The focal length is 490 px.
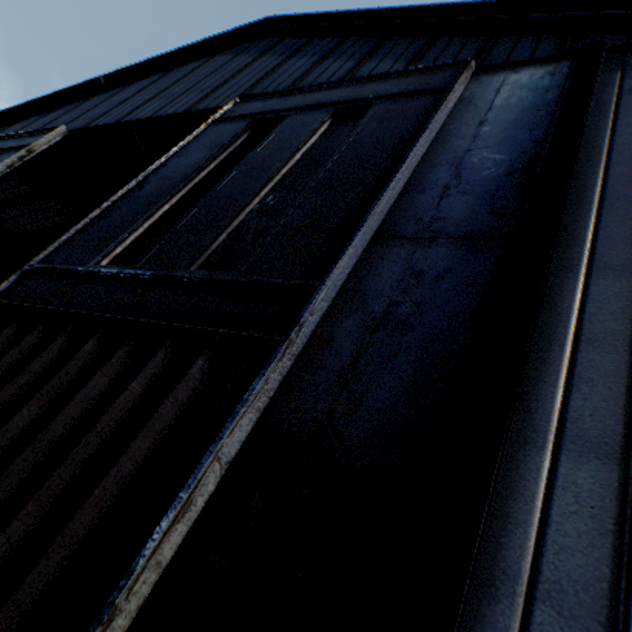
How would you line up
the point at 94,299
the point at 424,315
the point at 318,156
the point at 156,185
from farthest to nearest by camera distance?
the point at 156,185, the point at 318,156, the point at 94,299, the point at 424,315

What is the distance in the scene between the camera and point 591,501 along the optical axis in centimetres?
259

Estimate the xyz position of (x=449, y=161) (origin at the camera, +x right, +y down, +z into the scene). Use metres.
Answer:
(1.59, -1.83, 5.91)

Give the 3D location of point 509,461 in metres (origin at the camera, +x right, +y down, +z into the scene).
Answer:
(1.16, 0.87, 2.89)

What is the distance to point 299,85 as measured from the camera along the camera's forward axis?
10.2 m

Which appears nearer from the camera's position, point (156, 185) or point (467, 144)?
point (467, 144)

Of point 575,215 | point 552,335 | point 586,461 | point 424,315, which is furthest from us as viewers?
point 575,215

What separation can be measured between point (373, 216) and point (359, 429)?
2.56 meters

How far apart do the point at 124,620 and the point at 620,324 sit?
3.70 metres

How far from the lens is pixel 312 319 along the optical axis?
4263 mm

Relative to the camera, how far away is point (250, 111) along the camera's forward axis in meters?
9.25

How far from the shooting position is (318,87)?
29.9 ft

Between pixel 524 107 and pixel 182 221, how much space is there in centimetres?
462

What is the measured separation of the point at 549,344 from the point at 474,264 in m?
1.12

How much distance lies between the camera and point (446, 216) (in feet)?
16.5

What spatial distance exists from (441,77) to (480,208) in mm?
3712

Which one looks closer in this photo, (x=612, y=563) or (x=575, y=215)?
(x=612, y=563)

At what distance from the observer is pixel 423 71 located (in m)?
8.12

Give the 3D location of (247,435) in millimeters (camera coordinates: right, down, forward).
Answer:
(-502, 885, 3611)

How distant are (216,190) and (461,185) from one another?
131 inches

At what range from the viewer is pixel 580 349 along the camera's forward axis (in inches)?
132

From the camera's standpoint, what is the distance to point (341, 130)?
7.67 m

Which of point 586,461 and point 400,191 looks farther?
point 400,191
